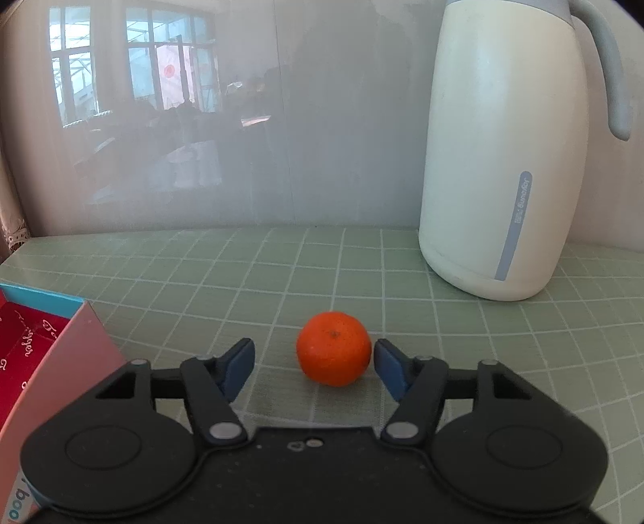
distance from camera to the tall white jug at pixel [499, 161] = 15 cm.
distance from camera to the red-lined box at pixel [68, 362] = 12 cm.
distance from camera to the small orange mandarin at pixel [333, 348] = 14 cm.
